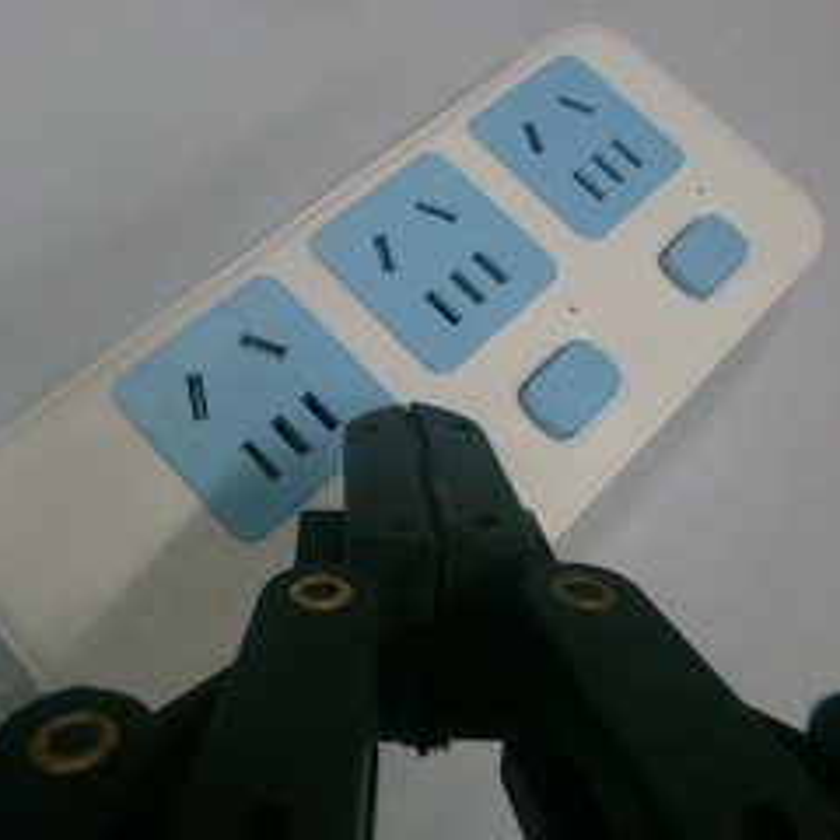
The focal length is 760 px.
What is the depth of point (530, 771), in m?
0.071
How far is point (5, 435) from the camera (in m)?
0.116
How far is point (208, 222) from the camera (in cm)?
16.8
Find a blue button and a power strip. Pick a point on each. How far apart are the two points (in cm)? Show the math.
Blue button: pixel (568, 390), depth ≈ 13.1 cm
Power strip: pixel (523, 281), depth ≈ 13.8 cm
Difference across the image ≈ 2.1 cm
Depth difference = 13.8 − 13.1 = 0.7 cm
Straight-line distance = √(difference across the image² + depth difference²) = √(2.1² + 0.7²) = 2.2 cm
